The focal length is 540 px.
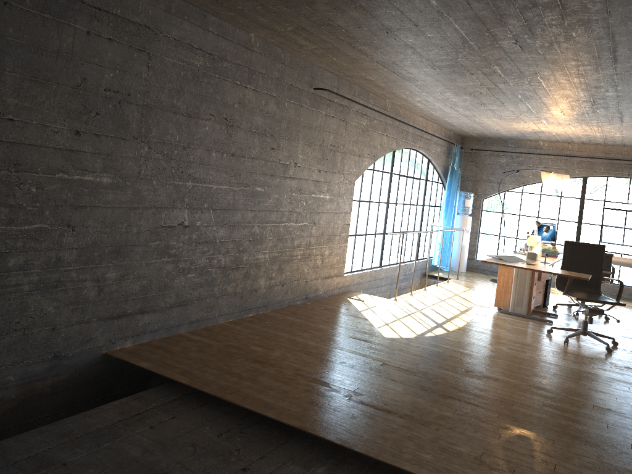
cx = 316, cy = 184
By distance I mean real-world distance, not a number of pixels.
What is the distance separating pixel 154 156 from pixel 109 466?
2.07 m

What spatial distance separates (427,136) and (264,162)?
174 inches

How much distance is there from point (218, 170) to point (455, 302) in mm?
3924

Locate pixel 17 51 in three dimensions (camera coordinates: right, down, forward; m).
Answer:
(-1.63, -0.72, 2.98)

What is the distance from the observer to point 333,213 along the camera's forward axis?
631cm

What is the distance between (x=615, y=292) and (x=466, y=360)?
19.2ft

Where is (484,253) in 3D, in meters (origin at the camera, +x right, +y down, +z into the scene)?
(7.72, 3.18, 25.02)

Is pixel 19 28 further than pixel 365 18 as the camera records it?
No

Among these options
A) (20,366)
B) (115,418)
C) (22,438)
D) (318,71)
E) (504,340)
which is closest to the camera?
(22,438)

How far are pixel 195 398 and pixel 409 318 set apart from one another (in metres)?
3.01

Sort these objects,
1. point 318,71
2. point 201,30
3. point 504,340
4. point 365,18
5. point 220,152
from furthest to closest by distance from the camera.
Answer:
point 318,71
point 504,340
point 220,152
point 201,30
point 365,18

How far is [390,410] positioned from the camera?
3.28 metres

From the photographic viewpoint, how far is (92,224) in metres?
3.51

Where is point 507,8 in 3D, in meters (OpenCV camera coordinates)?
(1.18, -1.08, 3.36)

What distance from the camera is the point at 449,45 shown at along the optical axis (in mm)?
4333

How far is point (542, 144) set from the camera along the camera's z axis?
9.72 m

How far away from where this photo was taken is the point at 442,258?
371 inches

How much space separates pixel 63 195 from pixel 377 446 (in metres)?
2.30

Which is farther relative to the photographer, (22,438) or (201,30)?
(201,30)

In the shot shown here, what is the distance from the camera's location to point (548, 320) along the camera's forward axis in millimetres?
6384

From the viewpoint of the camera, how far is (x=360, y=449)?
9.03 feet

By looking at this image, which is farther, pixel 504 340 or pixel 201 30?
pixel 504 340

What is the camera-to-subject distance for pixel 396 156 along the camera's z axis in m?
30.8
